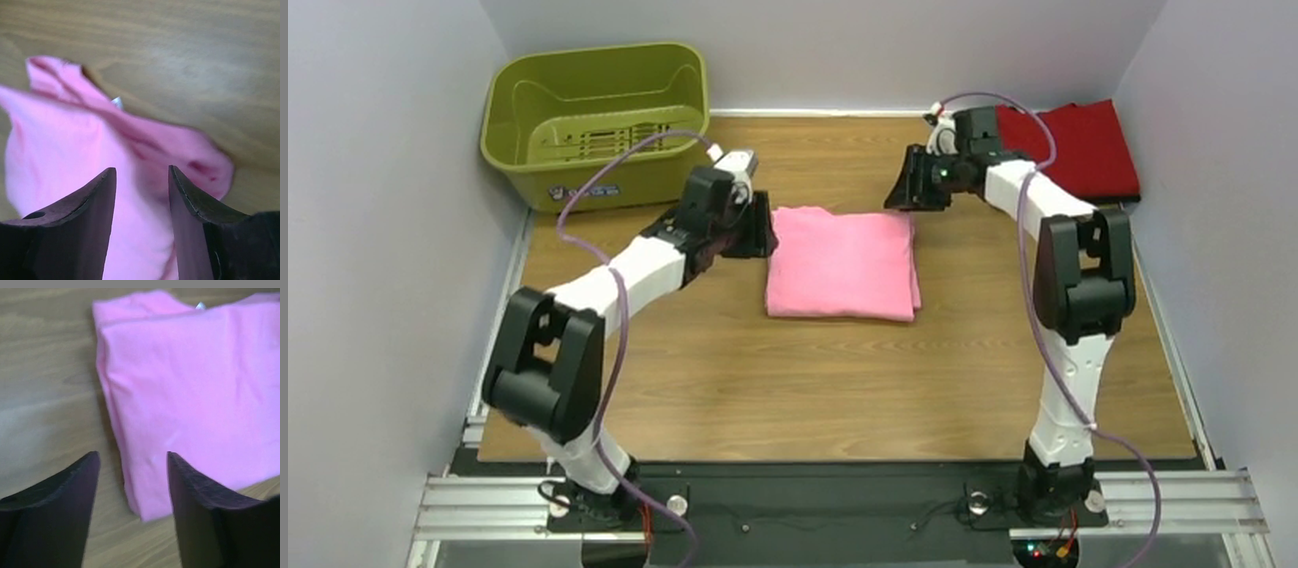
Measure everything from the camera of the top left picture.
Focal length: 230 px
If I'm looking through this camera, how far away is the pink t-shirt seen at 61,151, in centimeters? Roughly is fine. 25 centimeters.
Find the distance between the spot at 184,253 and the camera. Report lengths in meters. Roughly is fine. 0.08 meters.
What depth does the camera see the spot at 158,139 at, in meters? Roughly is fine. 0.20 meters.
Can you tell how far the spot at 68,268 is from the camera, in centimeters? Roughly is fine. 7 centimeters.
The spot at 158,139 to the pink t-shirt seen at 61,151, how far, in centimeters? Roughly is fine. 11 centimeters.
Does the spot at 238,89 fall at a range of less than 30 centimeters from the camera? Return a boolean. True
